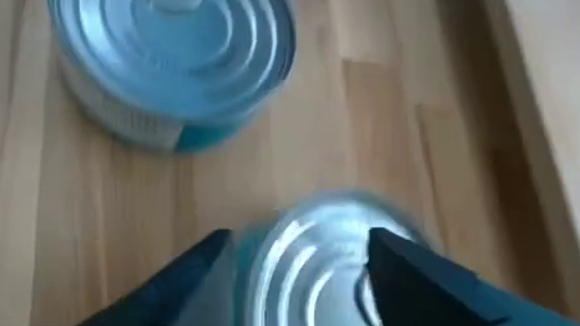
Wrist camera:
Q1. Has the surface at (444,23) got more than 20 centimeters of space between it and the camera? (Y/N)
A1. Y

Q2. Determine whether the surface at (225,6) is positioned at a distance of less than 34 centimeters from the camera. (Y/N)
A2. Y

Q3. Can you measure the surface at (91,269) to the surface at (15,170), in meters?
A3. That's roughly 0.04 meters.

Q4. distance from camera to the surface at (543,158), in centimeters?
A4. About 19 centimeters from the camera.

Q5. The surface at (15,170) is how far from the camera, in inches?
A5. I'd estimate 5 inches.

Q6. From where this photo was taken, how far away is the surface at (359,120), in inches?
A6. Roughly 8 inches from the viewpoint.

